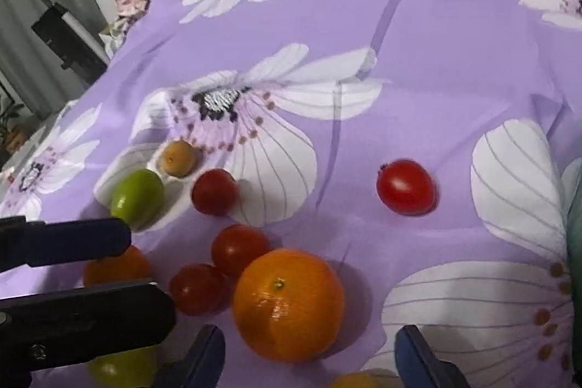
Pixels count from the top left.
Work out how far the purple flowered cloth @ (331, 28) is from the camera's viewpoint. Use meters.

0.319m

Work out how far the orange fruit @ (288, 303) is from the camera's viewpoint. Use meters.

0.118m

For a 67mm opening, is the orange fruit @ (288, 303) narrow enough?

Yes

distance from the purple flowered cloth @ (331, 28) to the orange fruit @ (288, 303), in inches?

12.9in

